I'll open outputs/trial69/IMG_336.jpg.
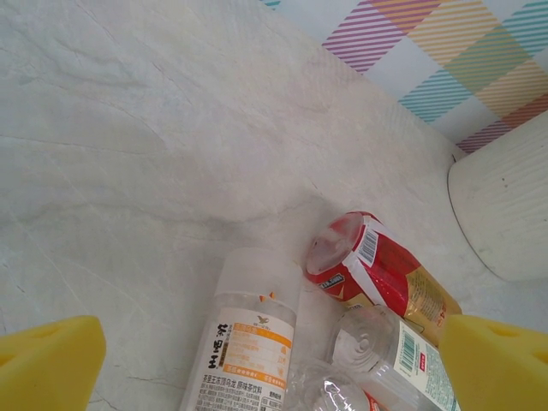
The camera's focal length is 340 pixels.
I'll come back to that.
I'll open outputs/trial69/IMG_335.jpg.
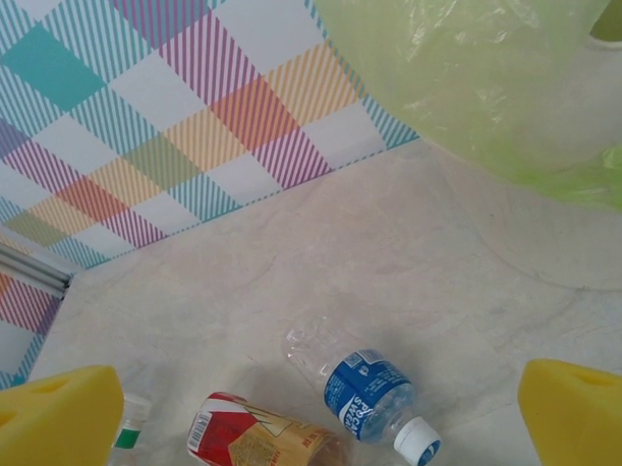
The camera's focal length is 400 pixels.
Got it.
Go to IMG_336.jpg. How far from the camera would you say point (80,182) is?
0.223 m.
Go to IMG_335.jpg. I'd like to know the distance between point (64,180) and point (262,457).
0.547 m.
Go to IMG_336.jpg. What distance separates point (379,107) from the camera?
0.516 m.
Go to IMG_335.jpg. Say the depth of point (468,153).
0.186 m.
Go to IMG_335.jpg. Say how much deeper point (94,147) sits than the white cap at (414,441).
0.289 m.
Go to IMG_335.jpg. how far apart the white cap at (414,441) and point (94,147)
0.559 m.
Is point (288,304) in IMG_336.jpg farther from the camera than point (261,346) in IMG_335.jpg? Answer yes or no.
No.
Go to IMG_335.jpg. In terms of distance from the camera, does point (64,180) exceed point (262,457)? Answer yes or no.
Yes.
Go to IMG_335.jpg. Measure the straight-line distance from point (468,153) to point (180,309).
0.505 m.
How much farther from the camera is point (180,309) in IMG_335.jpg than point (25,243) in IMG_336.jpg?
0.397 m.
